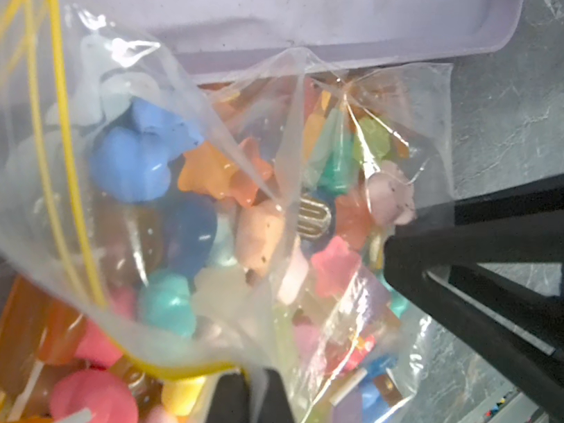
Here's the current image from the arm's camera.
is point (433, 415) nearer to camera compared to point (311, 48)
Answer yes or no.
no

Pick the farther one: point (508, 400) or point (439, 408).
point (508, 400)

What's the as-the-crow-flies distance from point (294, 3) to point (433, 415)? Roughly is fine.
21 cm

